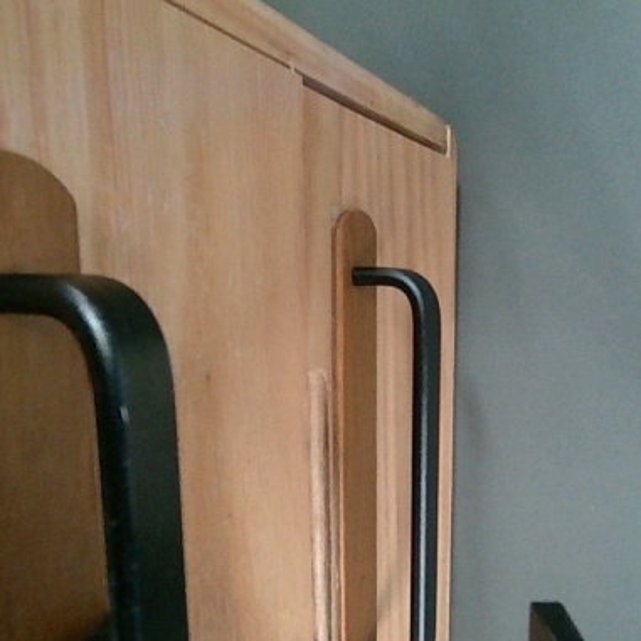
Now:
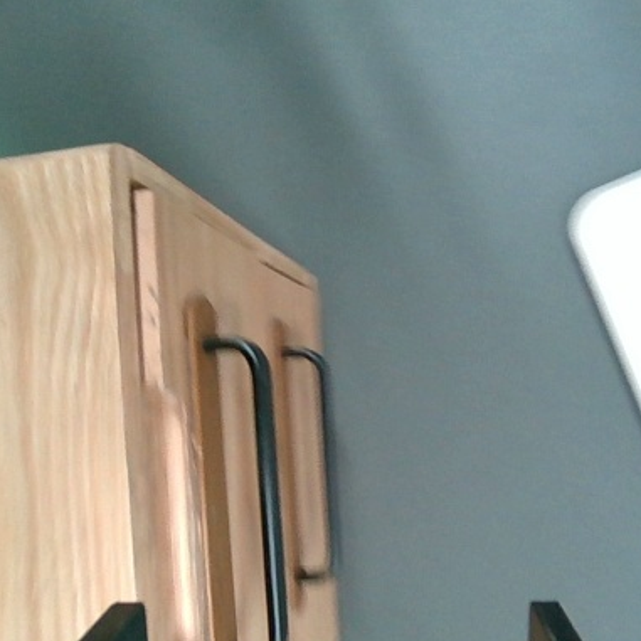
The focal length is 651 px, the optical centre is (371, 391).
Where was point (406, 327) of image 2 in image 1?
[622, 218]
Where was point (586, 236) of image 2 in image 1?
out of view
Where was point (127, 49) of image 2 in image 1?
out of view
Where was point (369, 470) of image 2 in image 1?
[531, 452]
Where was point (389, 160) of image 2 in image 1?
out of view
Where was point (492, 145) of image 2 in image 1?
out of view
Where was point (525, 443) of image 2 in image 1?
out of view
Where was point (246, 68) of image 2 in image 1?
out of view
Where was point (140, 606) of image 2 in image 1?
on the gripper
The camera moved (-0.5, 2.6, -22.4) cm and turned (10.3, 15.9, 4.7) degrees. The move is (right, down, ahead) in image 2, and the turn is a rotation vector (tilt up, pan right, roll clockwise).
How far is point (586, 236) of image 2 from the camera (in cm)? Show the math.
Same point in image 1: out of view, so can't triangulate
Depth by eye: about 54.8 cm
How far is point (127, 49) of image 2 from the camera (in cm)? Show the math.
Same point in image 1: out of view, so can't triangulate
Depth by eye: about 62.4 cm
